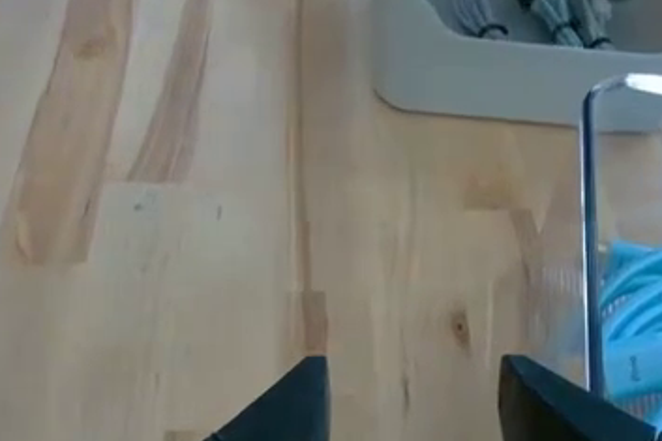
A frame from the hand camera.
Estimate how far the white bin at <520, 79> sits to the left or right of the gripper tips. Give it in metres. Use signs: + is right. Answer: 0.068
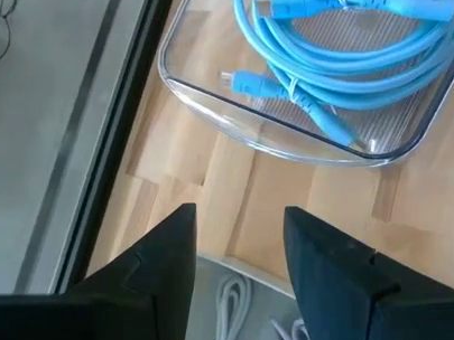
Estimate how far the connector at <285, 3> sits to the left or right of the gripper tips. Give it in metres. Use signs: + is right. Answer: 0.038
